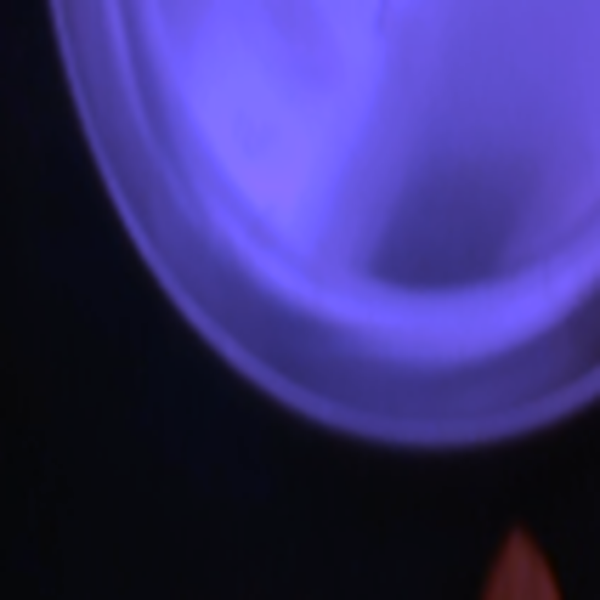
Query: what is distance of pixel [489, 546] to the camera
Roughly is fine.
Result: Its depth is about 30 centimetres.
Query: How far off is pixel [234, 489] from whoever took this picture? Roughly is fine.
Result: Around 31 centimetres.
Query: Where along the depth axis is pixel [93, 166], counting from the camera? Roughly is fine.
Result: 30 centimetres, roughly.
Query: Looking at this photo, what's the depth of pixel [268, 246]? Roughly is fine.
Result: Somewhere near 30 centimetres.
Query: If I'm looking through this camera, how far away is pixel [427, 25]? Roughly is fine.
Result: Close to 30 centimetres.
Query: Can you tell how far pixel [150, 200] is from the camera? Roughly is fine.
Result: I'd say 30 centimetres.
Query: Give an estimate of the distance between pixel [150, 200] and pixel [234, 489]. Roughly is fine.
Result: They're about 5 centimetres apart.
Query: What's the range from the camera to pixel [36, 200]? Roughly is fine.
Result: It's roughly 30 centimetres from the lens.
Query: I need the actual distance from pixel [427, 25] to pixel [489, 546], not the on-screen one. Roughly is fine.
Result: 8 centimetres
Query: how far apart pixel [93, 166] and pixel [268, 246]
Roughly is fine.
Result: Best guess: 4 centimetres.
